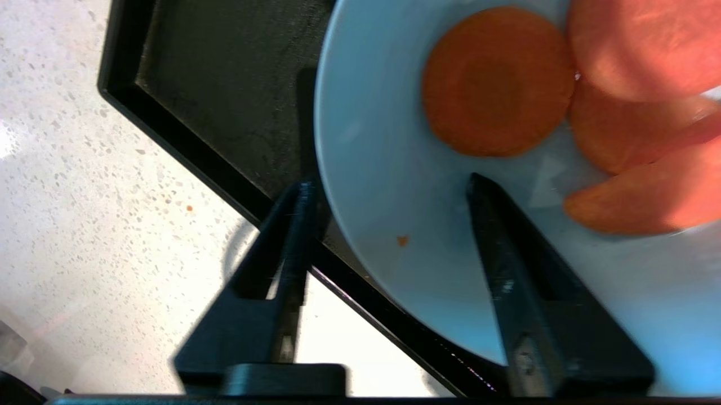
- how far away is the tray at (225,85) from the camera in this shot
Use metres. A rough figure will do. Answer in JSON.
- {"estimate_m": 0.15}
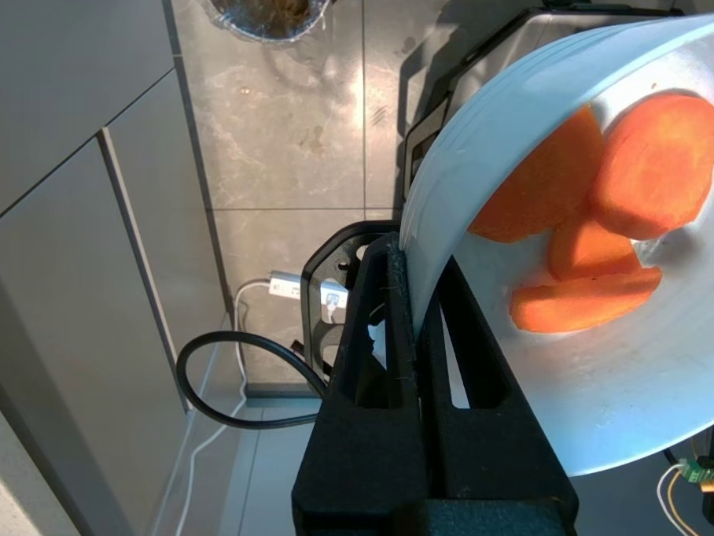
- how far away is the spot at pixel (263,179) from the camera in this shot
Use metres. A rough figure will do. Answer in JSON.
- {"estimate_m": 1.20}
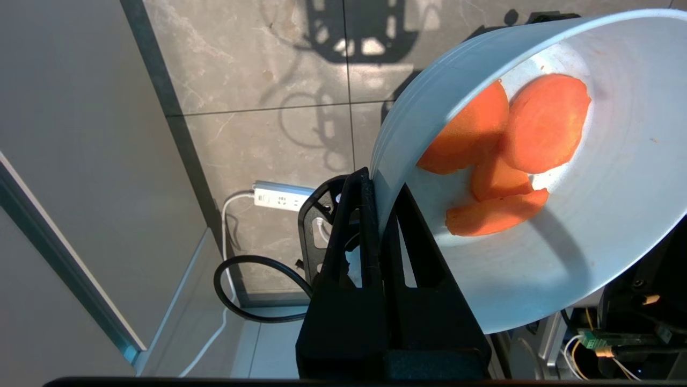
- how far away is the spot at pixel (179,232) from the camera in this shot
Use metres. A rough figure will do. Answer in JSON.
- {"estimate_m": 0.69}
